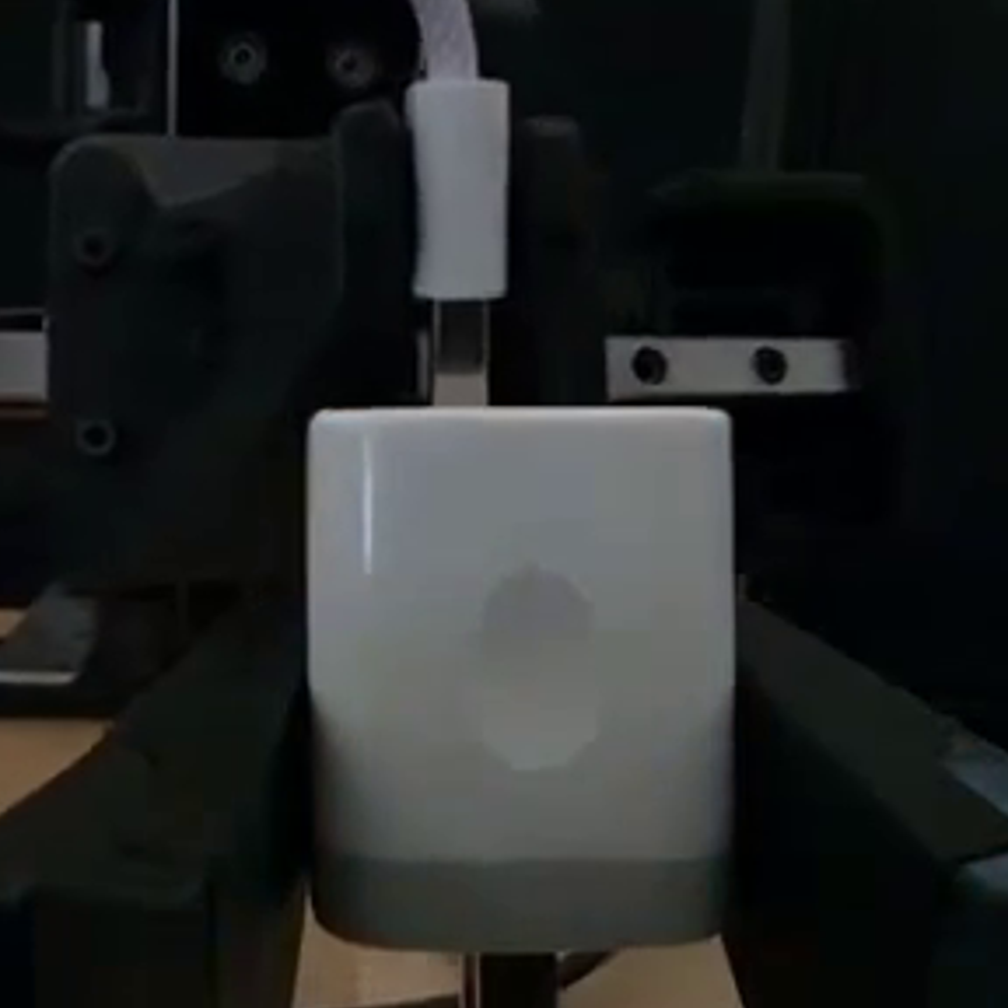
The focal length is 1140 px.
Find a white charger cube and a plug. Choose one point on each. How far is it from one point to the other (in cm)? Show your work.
White charger cube: at (523, 663), depth ≈ 8.4 cm
Plug: at (453, 176), depth ≈ 9.9 cm
Difference across the image ≈ 4.0 cm
Depth difference = 9.9 - 8.4 = 1.5 cm
Distance = √(difference across the image² + depth difference²) = √(4.0² + 1.5²) = 4.3 cm
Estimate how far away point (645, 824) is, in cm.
8.2
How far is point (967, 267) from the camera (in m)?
0.800
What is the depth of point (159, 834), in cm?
6.0
